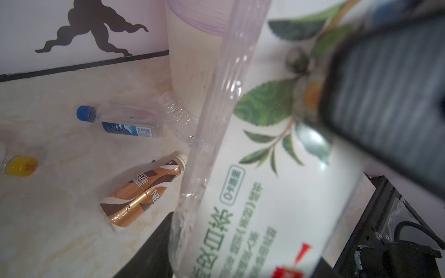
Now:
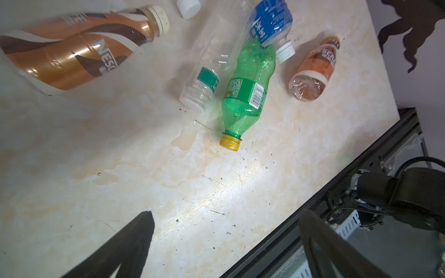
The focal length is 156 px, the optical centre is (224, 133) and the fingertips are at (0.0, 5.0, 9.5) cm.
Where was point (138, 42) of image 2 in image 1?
[171, 181]
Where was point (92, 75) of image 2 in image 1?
[144, 210]
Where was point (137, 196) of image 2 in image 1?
out of view
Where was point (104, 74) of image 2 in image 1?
[150, 207]
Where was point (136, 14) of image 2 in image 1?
[172, 165]
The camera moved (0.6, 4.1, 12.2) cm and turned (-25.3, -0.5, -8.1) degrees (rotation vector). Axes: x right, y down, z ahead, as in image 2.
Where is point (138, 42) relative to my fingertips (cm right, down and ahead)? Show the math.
In image 1: (171, 181)
Lens distortion: small, but non-square pixels can throw off triangulation
Depth ≈ 20.1 cm
Right of the camera ≈ -11.2 cm
Down from the camera ≈ -11.0 cm
Offset = (right, down, depth) − fingertips = (-11.2, -11.0, 20.1) − (0.0, 5.0, 9.5) = (-11.2, -16.0, 10.6) cm
Between the fingers? no
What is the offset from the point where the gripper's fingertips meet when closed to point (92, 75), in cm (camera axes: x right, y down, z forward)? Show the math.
In image 1: (144, 210)
Lens distortion: small
Without the rotation = (144, 210) rotated by (25.3, 0.5, 8.1) degrees = (148, 125)
Disparity in x = 148 − 92 = 56 px
Pixels from centre = 148 − 224 = -76 px
Depth = (focal length × move right − pixels from centre × move ahead) ÷ disparity = (156 × 0.6 − (-76) × 12.2) ÷ 56 = (93.6 − (-927.2)) ÷ 56 = 1020.8 ÷ 56 = 18.2 cm
Right of the camera ≈ -15.4 cm
Down from the camera ≈ -6.3 cm
Offset = (right, down, depth) − fingertips = (-15.4, -6.3, 18.2) − (0.0, 5.0, 9.5) = (-15.4, -11.3, 8.7) cm
Between the fingers? no
